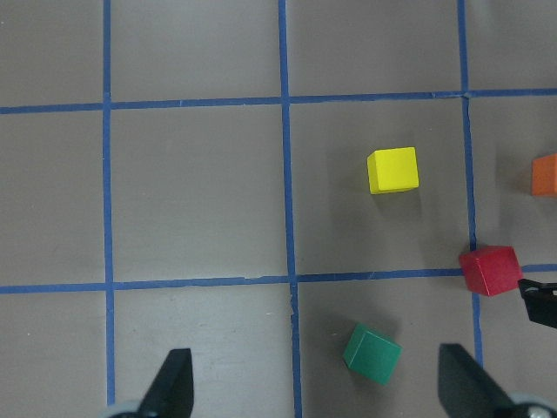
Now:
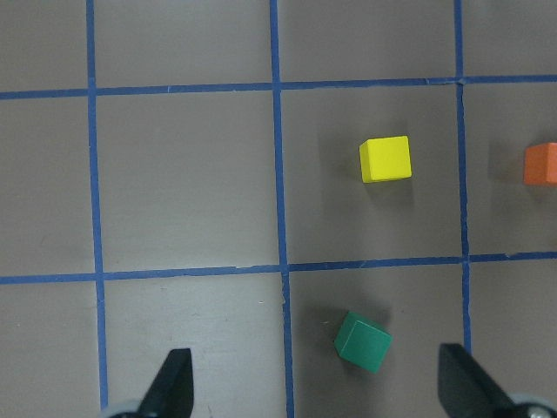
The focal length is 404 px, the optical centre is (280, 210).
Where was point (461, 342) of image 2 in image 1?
[472, 356]
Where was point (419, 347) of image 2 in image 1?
[429, 360]
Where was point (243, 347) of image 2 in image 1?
[251, 358]
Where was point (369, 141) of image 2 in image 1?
[376, 152]
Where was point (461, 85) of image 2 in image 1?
[467, 99]
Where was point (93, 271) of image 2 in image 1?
[103, 280]
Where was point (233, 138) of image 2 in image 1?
[243, 150]
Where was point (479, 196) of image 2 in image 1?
[487, 207]
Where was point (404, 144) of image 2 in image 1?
[411, 155]
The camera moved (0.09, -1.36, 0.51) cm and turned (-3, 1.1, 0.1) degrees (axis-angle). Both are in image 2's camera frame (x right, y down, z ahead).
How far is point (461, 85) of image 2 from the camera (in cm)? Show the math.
In image 1: (467, 99)
Lens distortion: small
Without the rotation = (467, 99) rotated by (3, -1.1, -0.1) degrees = (460, 77)
Parallax in y = 77 − 85 = -8 px, too small to triangulate
Depth by eye ≈ 53.7 cm
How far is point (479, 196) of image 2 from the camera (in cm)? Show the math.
In image 1: (487, 207)
Lens distortion: small
Without the rotation = (487, 207) rotated by (3, -1.1, -0.1) degrees = (478, 186)
Parallax in y = 186 − 196 = -10 px
Pixels from centre = 186 − 210 = -24 px
Depth = (focal length × move down − pixels from centre × move ahead) ÷ parallax = (404 × (-1.36) − (-24) × 0.51) ÷ (-10) = (-549.44 − (-12.24)) ÷ (-10) = -537.2 ÷ (-10) = 53.7 cm
